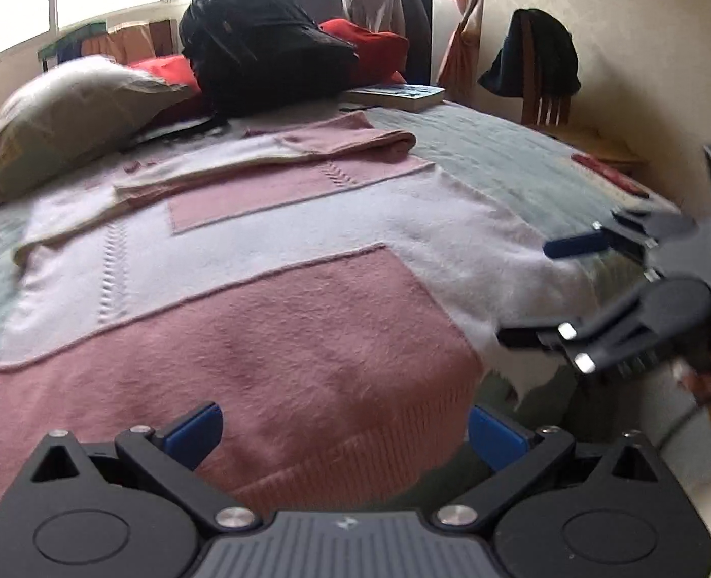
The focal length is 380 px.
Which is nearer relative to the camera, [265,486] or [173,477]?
[173,477]

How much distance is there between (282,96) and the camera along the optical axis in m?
0.726

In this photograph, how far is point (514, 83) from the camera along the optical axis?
3.941 feet

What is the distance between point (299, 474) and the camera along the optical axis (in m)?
0.154

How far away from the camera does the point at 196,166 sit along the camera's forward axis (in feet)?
1.321

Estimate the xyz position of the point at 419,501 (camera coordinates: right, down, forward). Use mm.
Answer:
(36, 114, 180)

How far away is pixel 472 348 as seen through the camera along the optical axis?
0.717 ft

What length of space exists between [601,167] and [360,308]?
614 millimetres

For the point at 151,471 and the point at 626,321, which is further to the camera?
the point at 626,321

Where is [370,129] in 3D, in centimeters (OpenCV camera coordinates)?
(2.3, -23.5, 52.2)

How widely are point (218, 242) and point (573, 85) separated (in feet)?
5.010

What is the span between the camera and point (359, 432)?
0.563 feet

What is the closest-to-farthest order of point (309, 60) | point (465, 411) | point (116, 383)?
1. point (116, 383)
2. point (465, 411)
3. point (309, 60)

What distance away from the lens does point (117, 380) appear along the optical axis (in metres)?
0.169

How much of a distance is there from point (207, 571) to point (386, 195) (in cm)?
34.1

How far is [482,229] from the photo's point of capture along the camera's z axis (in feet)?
1.022

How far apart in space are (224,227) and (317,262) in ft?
0.319
